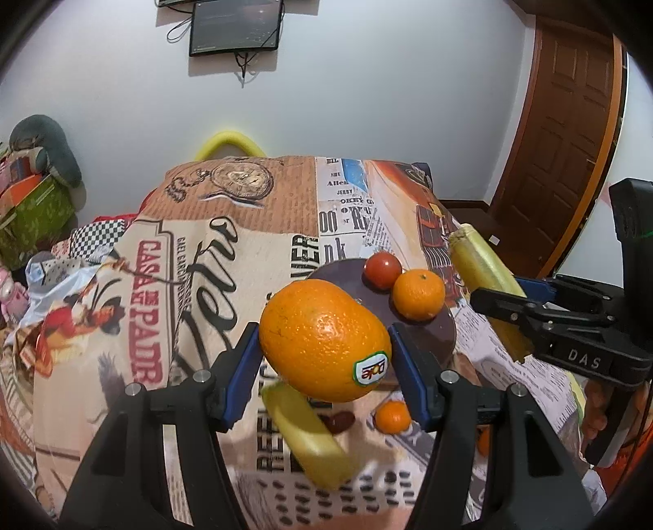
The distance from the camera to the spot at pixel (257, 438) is 0.17 metres.
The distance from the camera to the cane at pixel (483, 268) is 0.15 metres.
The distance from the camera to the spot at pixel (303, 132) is 1.15 metres.
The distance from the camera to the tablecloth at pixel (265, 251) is 0.36 metres.
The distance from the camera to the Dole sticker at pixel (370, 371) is 0.09 metres.
